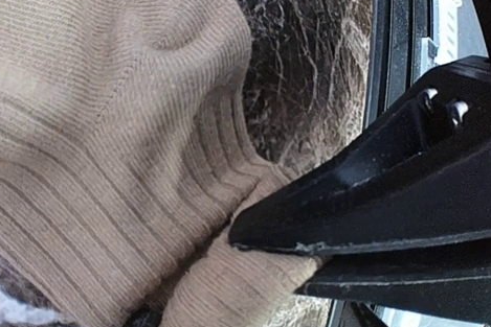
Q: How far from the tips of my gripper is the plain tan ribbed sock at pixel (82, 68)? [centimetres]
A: Around 8.1 centimetres.
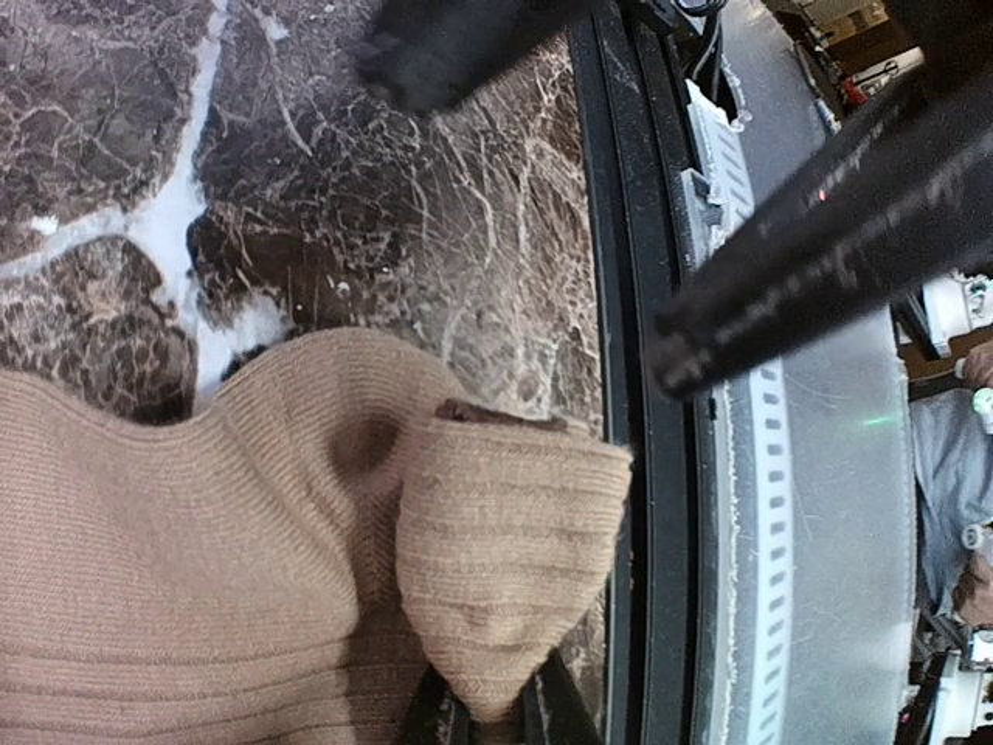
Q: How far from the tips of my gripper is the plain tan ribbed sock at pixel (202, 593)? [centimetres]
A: Around 5.5 centimetres.
